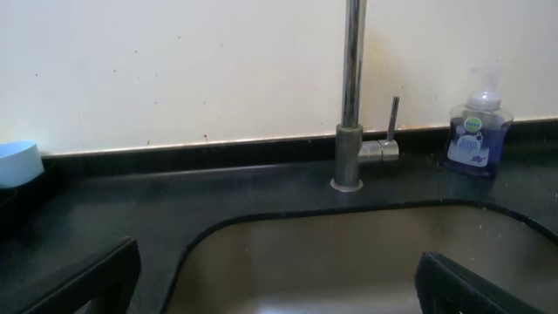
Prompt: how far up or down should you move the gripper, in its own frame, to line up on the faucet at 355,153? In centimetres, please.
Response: Down: 11.2cm.

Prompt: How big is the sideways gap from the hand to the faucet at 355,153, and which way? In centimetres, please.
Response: Right: 10.7cm.

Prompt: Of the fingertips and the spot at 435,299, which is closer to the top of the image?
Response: The fingertips.

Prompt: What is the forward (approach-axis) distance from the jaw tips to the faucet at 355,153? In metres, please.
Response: 0.302m.

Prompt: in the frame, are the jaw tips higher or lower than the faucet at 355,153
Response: Lower.

